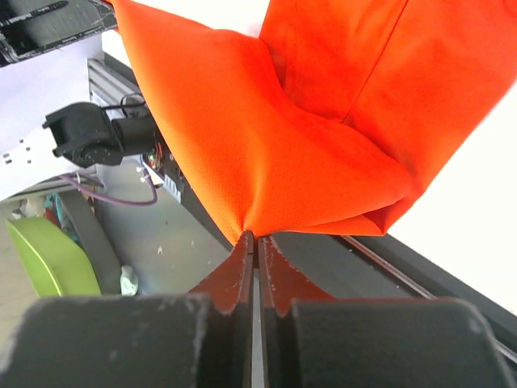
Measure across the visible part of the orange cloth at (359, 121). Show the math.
Real size ≈ 21.0 cm
Endpoints: (156, 121), (480, 121)
Apparent size = 480 − 156 = 324 px
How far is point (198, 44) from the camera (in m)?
0.228
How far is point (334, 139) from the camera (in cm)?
23.0
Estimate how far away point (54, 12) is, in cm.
22.5
